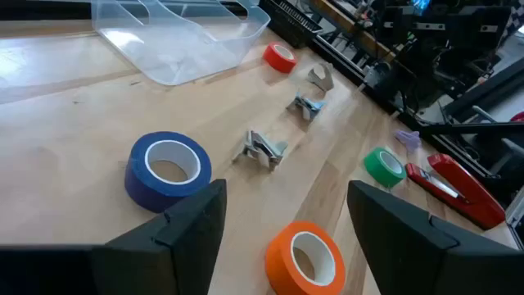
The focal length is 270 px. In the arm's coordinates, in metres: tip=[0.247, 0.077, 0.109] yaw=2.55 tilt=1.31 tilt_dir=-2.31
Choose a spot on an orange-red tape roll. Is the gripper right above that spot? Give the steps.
Orange-red tape roll: pixel (303, 236)
Where the gripper would land: below the image
Offset right in the image ≈ 0.078 m
Offset up in the image ≈ 0.061 m
Image right, in the arm's axes = (cos(yaw), sin(yaw)) = (cos(2.55), sin(2.55)) = (-0.830, 0.558)
Image up, in the arm's axes = (-sin(yaw), cos(yaw)) = (-0.558, -0.830)
Move = offset right × image right + offset up × image up = 0.078 × (-0.830, 0.558) + 0.061 × (-0.558, -0.830) = (-0.099, -0.007) m
New position = tip + move = (0.247, 0.077) + (-0.099, -0.007) = (0.148, 0.070) m
Length of the move = √((-0.099)² + (-0.007)²) = 0.099 m
Lined up (within 0.02 m)? 0.099 ≥ 0.02, so no
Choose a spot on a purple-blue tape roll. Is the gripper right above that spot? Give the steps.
Purple-blue tape roll: pixel (164, 146)
Where the gripper would land: below the image
Offset right in the image ≈ -0.055 m
Offset up in the image ≈ 0.098 m
Image right, in the arm's axes = (cos(yaw), sin(yaw)) = (cos(2.55), sin(2.55)) = (-0.830, 0.558)
Image up, in the arm's axes = (-sin(yaw), cos(yaw)) = (-0.558, -0.830)
Move = offset right × image right + offset up × image up = -0.055 × (-0.830, 0.558) + 0.098 × (-0.558, -0.830) = (-0.009, -0.112) m
New position = tip + move = (0.247, 0.077) + (-0.009, -0.112) = (0.238, -0.035) m
Length of the move = √((-0.009)² + (-0.112)²) = 0.112 m
Lined up (within 0.02 m)? 0.112 ≥ 0.02, so no
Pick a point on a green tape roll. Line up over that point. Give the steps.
Green tape roll: pixel (385, 167)
Where the gripper would land: below the image
Offset right in the image ≈ 0.234 m
Offset up in the image ≈ 0.221 m
Image right, in the arm's axes = (cos(yaw), sin(yaw)) = (cos(2.55), sin(2.55)) = (-0.830, 0.558)
Image up, in the arm's axes = (-sin(yaw), cos(yaw)) = (-0.558, -0.830)
Move = offset right × image right + offset up × image up = 0.234 × (-0.830, 0.558) + 0.221 × (-0.558, -0.830) = (-0.318, -0.053) m
New position = tip + move = (0.247, 0.077) + (-0.318, -0.053) = (-0.071, 0.024) m
Length of the move = √((-0.318)² + (-0.053)²) = 0.322 m
Lined up to begin with (within 0.02 m)? 0.322 ≥ 0.02, so no
